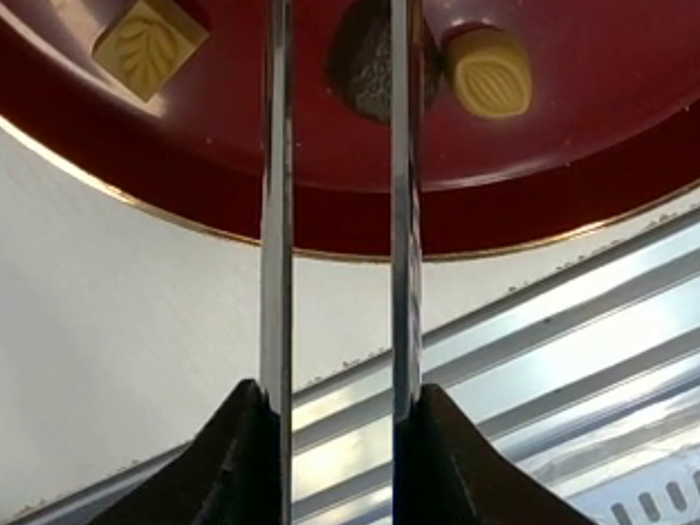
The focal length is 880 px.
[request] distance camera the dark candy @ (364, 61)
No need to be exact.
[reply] 227 mm.
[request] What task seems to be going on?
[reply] The gripper seems to be picking up or placing a small candy-like piece on a plate.
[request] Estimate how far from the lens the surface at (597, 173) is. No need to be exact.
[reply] 252 mm.
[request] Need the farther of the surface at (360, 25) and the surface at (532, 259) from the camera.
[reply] The surface at (532, 259).
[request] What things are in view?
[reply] A red plate with a gold rim, two yellowish molded pieces, a dark brown piece, a white surface, a ridged metallic strip and the gripper's two metal fingers.
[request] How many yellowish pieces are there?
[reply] Two.
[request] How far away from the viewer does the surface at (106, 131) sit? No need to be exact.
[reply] 238 mm.
